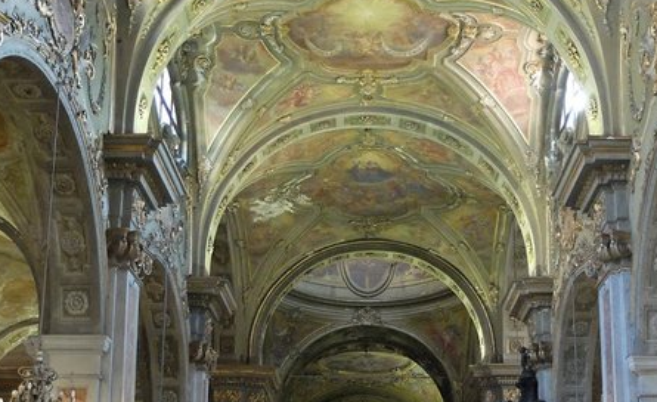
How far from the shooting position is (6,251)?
1030 inches

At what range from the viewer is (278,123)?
26645 millimetres

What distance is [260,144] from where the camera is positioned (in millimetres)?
26537

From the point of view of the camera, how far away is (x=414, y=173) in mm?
30489

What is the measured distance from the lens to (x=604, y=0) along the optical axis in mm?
18749

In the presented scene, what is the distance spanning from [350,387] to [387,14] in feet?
85.2

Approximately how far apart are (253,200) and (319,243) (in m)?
3.02

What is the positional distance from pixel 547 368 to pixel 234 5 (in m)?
8.66

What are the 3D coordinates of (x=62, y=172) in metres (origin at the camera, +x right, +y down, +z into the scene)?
(-3.14, -0.34, 16.75)

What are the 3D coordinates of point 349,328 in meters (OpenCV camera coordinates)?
(0.60, 3.67, 40.66)

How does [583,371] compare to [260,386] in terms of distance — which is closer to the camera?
[583,371]

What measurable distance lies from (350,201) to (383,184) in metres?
1.27

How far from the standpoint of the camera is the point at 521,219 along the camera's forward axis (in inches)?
1031

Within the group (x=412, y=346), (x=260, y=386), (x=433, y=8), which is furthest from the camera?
(x=412, y=346)

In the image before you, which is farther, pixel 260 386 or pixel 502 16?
pixel 260 386

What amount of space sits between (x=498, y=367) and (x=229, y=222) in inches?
266

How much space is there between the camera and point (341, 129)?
27758 millimetres

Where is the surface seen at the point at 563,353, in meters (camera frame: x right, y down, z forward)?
(3.90, 2.54, 23.38)

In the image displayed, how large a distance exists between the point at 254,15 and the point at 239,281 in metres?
10.6

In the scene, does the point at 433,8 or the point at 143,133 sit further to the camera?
the point at 433,8

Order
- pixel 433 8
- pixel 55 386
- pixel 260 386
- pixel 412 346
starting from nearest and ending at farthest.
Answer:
pixel 55 386
pixel 433 8
pixel 260 386
pixel 412 346

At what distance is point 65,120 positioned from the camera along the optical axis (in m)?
16.0

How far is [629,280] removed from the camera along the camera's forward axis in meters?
17.6
